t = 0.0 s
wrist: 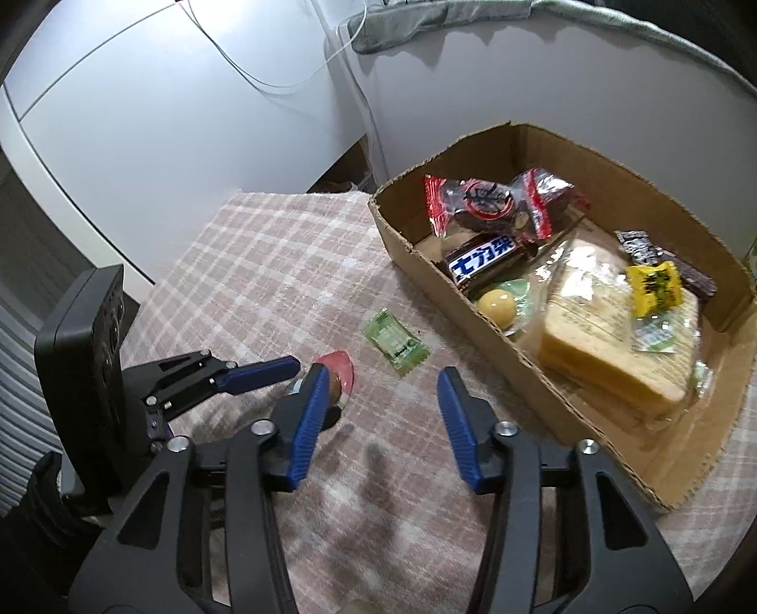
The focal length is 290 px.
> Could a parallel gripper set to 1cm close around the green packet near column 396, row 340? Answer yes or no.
No.
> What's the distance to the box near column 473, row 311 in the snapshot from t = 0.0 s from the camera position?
12.3cm.
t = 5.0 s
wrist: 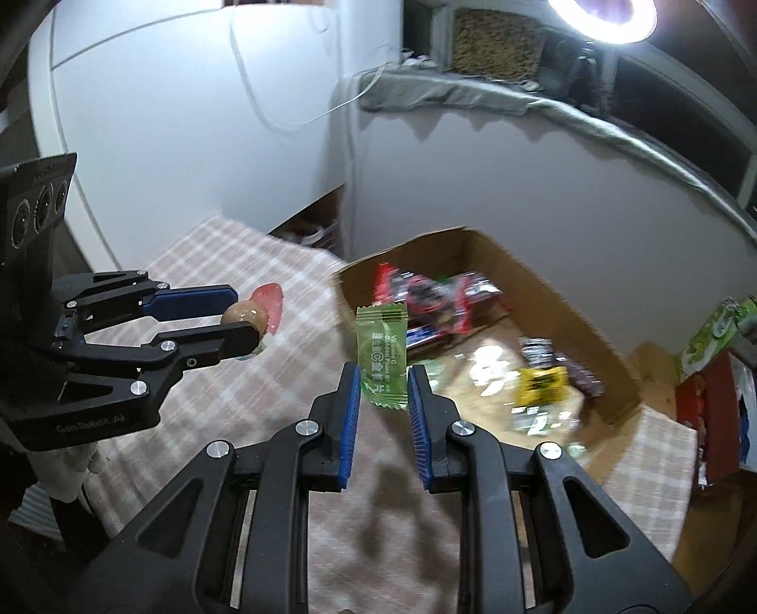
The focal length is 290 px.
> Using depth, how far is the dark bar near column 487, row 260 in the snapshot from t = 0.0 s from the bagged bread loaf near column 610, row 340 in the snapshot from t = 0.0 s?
9.2cm.
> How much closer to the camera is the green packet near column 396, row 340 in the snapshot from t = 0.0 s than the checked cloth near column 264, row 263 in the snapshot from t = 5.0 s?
16.1cm.
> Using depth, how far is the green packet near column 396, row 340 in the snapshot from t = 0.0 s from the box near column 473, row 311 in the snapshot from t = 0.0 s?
7.9cm.
